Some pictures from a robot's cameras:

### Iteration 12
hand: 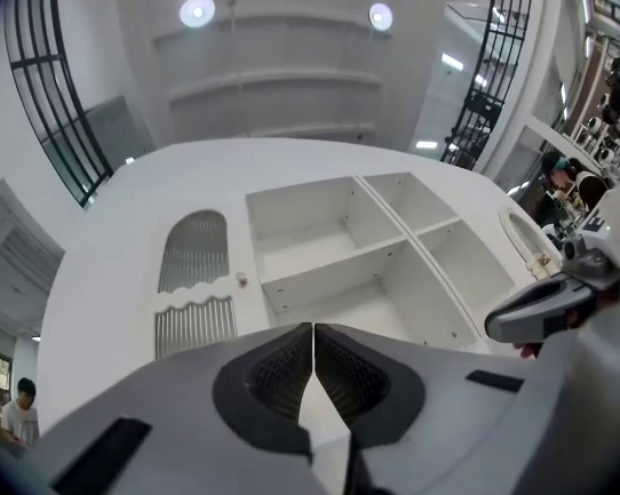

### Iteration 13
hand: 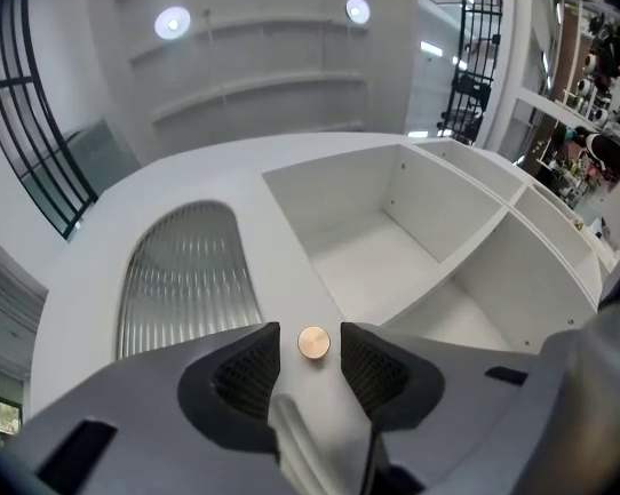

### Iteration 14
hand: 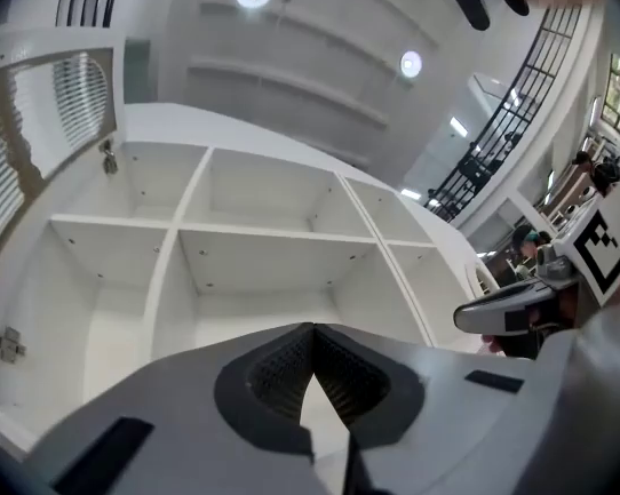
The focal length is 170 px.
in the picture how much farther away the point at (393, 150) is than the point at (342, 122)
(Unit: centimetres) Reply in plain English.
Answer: The depth gap between the point at (342, 122) and the farther point at (393, 150) is 65.7 centimetres.
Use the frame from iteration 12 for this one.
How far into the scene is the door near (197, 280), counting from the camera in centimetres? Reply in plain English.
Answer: By my estimate, the door near (197, 280) is 33.8 centimetres from the camera.
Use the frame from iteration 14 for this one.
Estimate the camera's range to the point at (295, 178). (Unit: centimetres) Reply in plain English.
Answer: The depth of the point at (295, 178) is 54.4 centimetres.
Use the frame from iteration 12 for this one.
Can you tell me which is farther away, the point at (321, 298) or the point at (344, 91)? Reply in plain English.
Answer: Checking the point at (321, 298) against the point at (344, 91), the farther from the camera turns out to be the point at (344, 91).
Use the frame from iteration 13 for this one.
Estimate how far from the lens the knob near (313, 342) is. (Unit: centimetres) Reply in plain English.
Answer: The photo places the knob near (313, 342) at a depth of 10.2 centimetres.
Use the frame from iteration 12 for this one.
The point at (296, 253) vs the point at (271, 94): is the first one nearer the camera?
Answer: yep
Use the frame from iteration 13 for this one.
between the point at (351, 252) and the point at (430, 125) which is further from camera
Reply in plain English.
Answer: Looking at the point at (351, 252) and the point at (430, 125), the one further back is the point at (430, 125).
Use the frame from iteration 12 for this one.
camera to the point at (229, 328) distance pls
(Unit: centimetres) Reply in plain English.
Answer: The depth at the point at (229, 328) is 28.6 centimetres.
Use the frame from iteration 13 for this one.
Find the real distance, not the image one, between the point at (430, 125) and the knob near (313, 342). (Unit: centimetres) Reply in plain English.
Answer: In the real scene, the point at (430, 125) and the knob near (313, 342) are separated by 693.5 centimetres, point to point.
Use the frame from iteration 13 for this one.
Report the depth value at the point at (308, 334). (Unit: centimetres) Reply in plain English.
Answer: The range from the camera to the point at (308, 334) is 10.4 centimetres.
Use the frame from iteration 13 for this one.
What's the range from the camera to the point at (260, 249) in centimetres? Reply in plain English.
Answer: The depth at the point at (260, 249) is 17.6 centimetres.
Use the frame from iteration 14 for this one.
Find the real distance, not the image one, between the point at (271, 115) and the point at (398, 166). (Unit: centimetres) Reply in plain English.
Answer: The real-world distance between the point at (271, 115) and the point at (398, 166) is approximately 395.5 centimetres.
